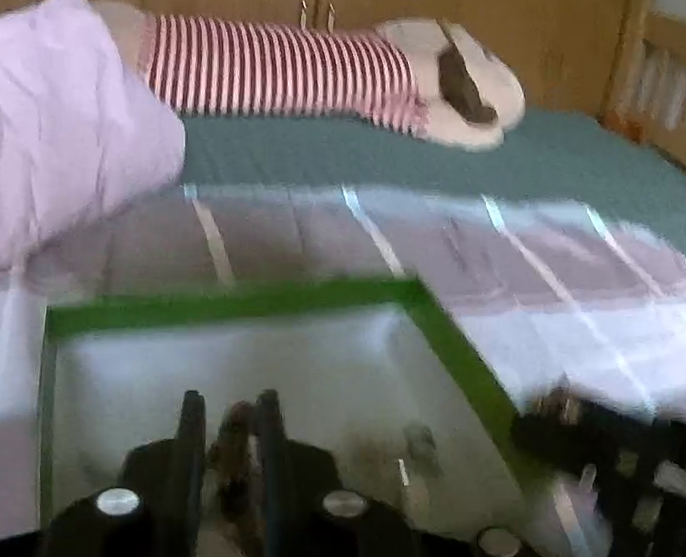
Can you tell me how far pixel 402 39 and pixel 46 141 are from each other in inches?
29.94

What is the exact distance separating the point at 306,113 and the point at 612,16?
1.172 metres

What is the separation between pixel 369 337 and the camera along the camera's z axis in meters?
0.409

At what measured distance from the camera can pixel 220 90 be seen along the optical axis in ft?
2.661

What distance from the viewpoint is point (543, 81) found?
1357mm

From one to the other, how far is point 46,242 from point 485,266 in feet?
1.535

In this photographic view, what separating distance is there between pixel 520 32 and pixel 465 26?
0.193 meters

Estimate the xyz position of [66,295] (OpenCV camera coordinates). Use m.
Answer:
(-0.238, 0.015, 0.397)

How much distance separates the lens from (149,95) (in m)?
0.537

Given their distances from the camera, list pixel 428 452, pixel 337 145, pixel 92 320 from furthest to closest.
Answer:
pixel 337 145, pixel 428 452, pixel 92 320

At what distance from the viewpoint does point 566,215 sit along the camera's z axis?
2.370ft

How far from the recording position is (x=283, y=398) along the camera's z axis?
359 millimetres

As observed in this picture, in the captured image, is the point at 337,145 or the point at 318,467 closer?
the point at 318,467

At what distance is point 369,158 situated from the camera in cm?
77.0

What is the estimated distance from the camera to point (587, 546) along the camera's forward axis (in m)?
0.300

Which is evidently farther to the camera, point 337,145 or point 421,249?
point 337,145

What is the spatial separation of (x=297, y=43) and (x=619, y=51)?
117.6cm

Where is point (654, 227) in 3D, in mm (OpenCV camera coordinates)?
(594, -91, 828)

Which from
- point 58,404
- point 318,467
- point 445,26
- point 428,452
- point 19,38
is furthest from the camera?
point 445,26

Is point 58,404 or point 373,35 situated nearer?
point 58,404

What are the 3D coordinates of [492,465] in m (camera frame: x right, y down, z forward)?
(0.104, 0.120, 0.312)

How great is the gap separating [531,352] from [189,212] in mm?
387

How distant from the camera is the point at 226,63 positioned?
2.645 ft
